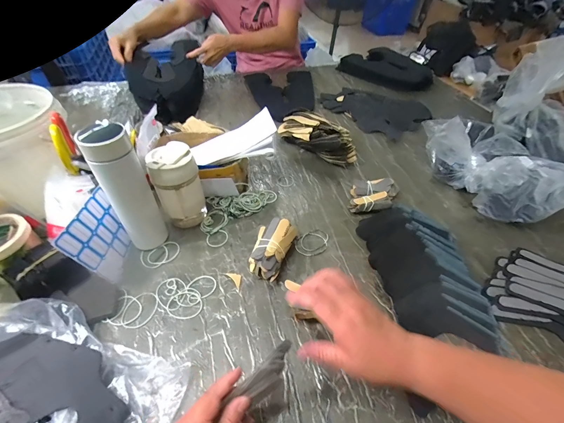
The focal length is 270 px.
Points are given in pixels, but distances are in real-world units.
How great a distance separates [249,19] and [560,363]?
4.077 feet

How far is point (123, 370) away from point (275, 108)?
0.806m

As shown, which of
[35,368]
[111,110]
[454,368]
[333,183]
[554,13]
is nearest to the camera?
[454,368]

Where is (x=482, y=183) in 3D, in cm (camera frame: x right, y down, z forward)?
(41.5, -5.8, 56.9)

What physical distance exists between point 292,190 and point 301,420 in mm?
428

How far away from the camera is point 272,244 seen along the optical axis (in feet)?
1.553

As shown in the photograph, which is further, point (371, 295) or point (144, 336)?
point (371, 295)

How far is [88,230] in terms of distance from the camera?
1.440ft

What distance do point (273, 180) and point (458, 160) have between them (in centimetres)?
40.9

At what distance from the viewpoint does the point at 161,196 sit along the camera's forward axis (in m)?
0.497

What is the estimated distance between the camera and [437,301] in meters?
0.449

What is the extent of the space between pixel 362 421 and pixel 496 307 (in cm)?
28.3

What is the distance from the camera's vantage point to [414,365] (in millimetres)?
278

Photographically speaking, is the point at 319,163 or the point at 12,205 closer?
the point at 12,205

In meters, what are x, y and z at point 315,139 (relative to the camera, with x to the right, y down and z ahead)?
(0.083, -0.177, 0.677)

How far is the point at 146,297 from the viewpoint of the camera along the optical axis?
1.483ft

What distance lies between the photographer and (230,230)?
0.552 metres

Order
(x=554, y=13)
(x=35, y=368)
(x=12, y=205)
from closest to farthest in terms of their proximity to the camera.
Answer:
(x=35, y=368), (x=12, y=205), (x=554, y=13)

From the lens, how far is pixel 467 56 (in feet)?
3.125

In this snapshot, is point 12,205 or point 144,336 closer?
point 144,336

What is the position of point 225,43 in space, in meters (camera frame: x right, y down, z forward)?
(-0.183, -0.540, 0.883)

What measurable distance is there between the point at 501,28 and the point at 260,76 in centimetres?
211.0

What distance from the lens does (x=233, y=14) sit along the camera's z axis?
1.020 m
